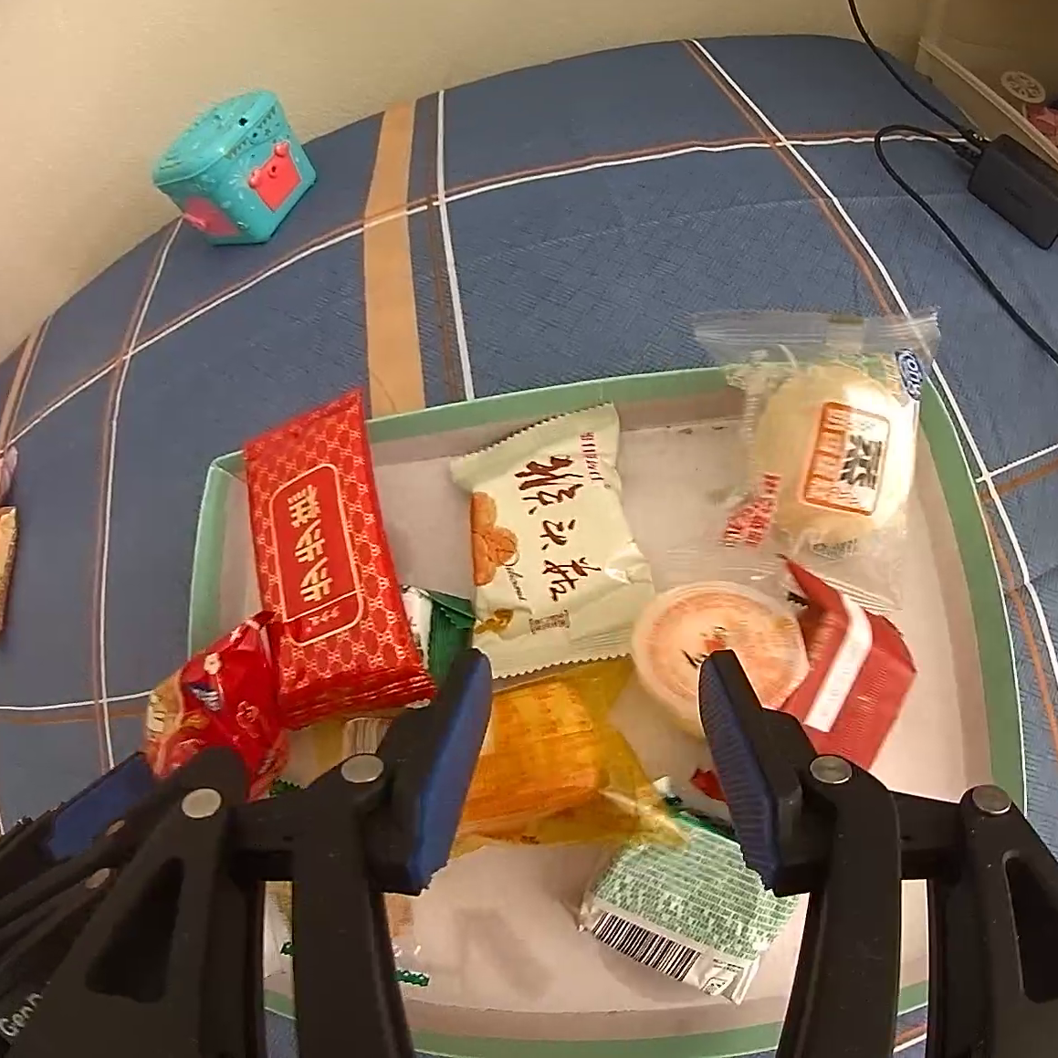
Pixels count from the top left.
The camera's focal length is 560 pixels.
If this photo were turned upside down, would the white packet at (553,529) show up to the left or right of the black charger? Right
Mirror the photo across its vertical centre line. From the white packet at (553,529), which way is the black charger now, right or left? Left
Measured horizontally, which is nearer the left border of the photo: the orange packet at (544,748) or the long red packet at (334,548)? The long red packet
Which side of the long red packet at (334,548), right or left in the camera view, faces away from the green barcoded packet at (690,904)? Left
